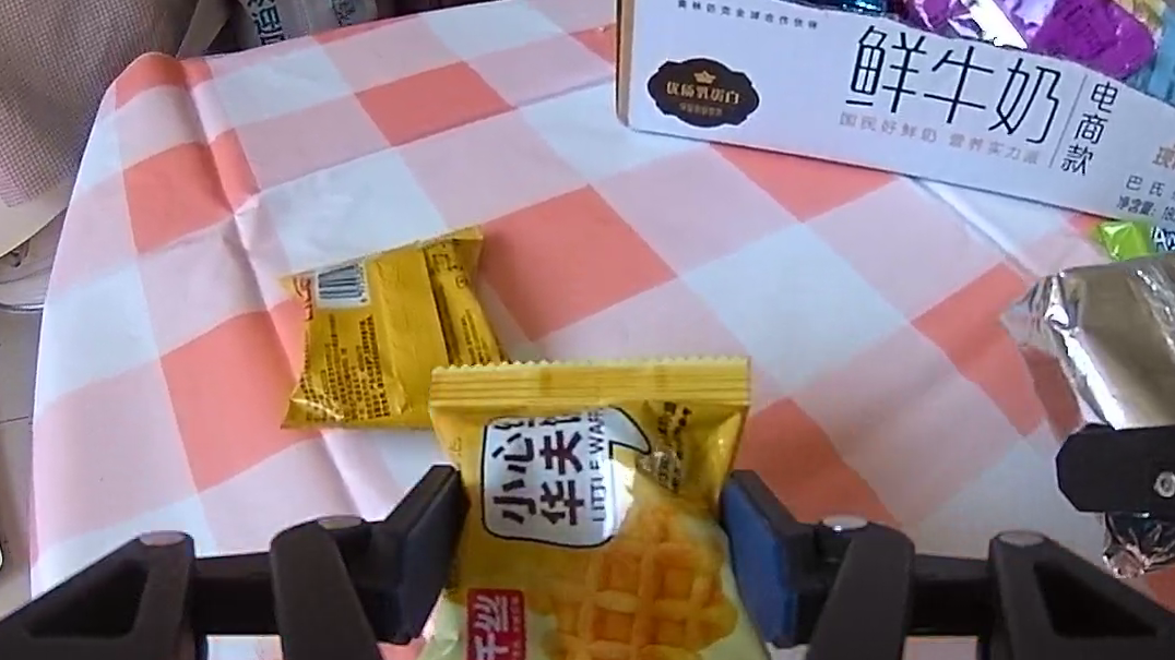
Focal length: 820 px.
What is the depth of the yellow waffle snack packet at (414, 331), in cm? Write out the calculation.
True size ≈ 5.2 cm
Endpoints: (305, 349), (486, 320)
Size in pixels = √((486 - 305)² + (349 - 320)²) = 183 px
Distance = focal length · true size / size in pixels = 820 · 5.2 / 183 = 23.3 cm
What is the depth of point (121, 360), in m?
0.236
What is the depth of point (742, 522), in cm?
13.1
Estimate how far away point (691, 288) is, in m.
0.264
